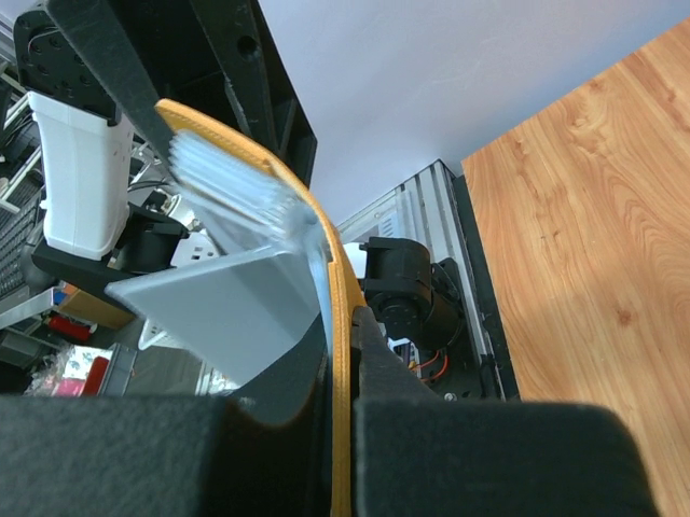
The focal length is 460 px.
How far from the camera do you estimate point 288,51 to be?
0.62 m

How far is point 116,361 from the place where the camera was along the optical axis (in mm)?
3543

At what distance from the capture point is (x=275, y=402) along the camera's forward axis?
0.247 ft

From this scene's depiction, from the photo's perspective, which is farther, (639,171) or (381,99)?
(381,99)

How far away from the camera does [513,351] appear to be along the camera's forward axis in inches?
18.59

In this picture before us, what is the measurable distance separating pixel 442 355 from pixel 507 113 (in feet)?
1.27

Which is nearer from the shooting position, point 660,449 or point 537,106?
point 660,449

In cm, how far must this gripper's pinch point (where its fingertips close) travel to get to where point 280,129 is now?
10.3

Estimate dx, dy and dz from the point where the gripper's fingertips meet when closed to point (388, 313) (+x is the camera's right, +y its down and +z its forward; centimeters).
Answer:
(4.1, 3.5, 29.9)

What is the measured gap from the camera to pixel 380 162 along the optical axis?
2.452 feet

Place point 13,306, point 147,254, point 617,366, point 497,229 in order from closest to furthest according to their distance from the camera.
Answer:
1. point 617,366
2. point 147,254
3. point 497,229
4. point 13,306

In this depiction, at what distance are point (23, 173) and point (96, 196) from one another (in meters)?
4.34

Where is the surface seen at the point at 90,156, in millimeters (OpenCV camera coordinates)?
(-186, -74, 346)

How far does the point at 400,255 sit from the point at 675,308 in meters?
0.25

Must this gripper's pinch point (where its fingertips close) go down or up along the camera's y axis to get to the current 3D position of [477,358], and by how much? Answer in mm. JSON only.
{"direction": "down", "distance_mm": 89}

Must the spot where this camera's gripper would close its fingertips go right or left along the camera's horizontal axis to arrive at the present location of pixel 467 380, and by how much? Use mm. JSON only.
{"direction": "right", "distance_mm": 128}

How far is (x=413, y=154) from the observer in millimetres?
736

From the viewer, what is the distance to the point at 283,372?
0.299 ft

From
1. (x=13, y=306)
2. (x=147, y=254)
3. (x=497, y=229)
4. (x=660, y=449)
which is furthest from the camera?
(x=13, y=306)

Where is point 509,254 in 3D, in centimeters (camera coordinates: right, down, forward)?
(19.6, -0.4, 54.2)

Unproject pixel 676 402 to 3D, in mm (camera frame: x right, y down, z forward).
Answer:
(261, 113, 349)

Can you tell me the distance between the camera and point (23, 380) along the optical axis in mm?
4140

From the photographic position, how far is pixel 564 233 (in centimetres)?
50.3

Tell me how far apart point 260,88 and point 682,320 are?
1.279ft

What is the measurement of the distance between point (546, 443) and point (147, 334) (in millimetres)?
1025

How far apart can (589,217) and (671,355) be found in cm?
17.7

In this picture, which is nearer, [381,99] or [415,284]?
[415,284]
